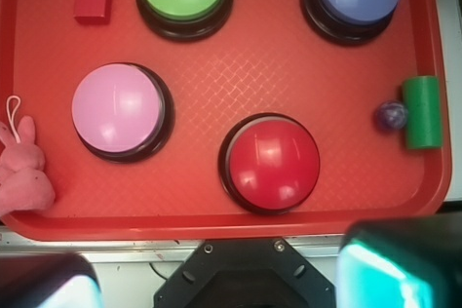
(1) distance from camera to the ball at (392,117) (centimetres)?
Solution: I'd estimate 26.9 cm.
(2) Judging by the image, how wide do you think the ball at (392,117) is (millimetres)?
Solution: It measures about 26 mm.
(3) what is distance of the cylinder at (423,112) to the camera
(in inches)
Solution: The camera is 10.5 in from the cylinder at (423,112).
